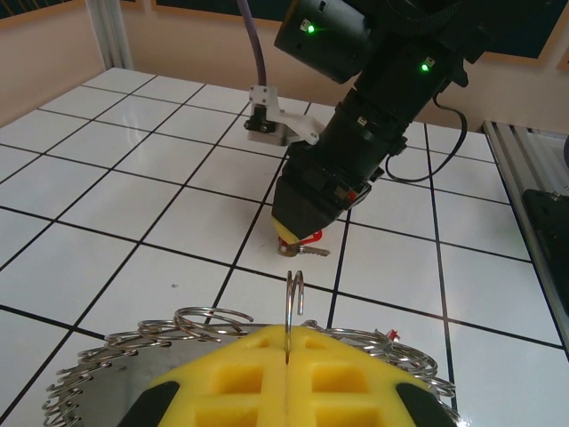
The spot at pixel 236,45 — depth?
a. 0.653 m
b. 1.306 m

a

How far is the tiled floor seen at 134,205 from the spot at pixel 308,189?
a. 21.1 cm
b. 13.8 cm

a

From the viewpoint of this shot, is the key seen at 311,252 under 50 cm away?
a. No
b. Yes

b

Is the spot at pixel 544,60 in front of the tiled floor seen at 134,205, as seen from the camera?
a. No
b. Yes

a

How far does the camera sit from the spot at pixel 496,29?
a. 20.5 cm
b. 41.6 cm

a

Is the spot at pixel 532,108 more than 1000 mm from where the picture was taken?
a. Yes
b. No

b

